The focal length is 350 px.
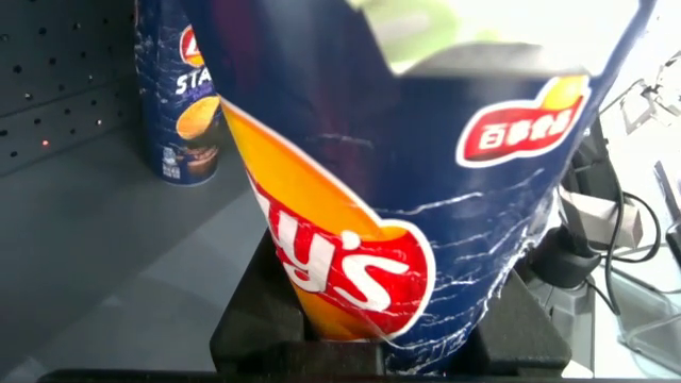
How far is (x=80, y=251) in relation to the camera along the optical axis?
27.6 cm

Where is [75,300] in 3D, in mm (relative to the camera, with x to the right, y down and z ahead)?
(-197, 77, 252)

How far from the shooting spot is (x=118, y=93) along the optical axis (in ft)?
1.146

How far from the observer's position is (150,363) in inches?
9.55

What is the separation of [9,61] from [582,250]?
1.995ft

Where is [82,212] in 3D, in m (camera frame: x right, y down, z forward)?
(-0.225, 0.014, 0.298)

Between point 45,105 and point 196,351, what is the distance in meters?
0.245

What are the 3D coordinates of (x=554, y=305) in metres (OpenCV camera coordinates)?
(0.289, 0.149, 0.467)

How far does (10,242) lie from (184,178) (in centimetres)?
13.7

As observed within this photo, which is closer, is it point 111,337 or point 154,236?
point 111,337

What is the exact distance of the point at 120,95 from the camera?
35.3cm

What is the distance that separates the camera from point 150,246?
0.300 meters

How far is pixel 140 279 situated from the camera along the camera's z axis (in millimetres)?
279

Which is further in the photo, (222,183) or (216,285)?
(222,183)

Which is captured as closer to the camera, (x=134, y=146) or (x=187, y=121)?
(x=187, y=121)

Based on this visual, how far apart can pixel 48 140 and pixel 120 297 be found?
16.8cm

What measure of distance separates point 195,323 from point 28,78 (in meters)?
0.235

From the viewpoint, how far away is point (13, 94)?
268mm

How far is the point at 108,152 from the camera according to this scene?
0.346 m

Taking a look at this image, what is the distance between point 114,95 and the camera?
34.6cm

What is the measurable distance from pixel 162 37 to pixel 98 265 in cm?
18.3
